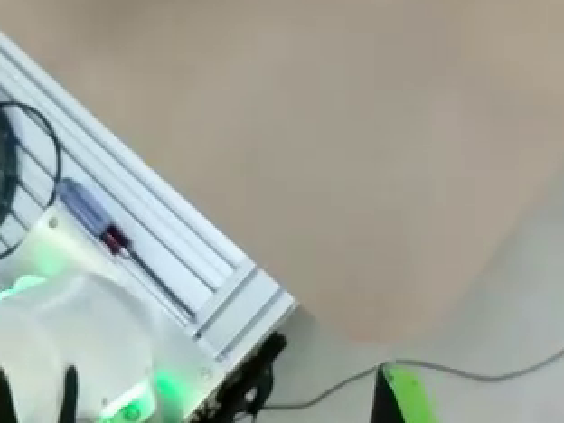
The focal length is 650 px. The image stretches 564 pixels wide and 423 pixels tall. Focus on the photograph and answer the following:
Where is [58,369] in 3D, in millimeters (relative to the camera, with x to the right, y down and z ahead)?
(-161, 117, 450)

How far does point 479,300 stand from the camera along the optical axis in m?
1.349

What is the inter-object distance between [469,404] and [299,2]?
113.2 centimetres

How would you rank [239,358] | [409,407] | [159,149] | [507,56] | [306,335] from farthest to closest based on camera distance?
1. [306,335]
2. [239,358]
3. [159,149]
4. [507,56]
5. [409,407]

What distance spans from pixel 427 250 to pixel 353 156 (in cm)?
8.0

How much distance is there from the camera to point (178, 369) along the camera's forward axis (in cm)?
59.6

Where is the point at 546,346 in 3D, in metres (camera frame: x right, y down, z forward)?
(0.575, 0.289, 1.320)

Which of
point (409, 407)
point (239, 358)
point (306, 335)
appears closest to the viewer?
point (409, 407)

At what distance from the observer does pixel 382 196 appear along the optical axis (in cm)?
43.8

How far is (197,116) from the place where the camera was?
18.01 inches

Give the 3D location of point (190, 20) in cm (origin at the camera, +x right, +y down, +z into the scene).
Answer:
(-6.5, -13.8, 45.9)

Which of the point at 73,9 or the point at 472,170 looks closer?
the point at 472,170

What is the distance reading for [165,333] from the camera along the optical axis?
602 millimetres

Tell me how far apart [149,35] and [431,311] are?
28.1 centimetres

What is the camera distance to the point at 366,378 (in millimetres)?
1387

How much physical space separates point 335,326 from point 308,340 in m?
0.987

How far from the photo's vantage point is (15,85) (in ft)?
2.100

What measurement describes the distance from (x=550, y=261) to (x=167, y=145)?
43.23 inches

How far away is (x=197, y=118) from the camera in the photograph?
1.500ft

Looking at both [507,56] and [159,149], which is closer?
[507,56]

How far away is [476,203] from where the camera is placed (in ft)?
1.406

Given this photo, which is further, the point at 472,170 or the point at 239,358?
the point at 239,358

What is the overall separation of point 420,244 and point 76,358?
269mm
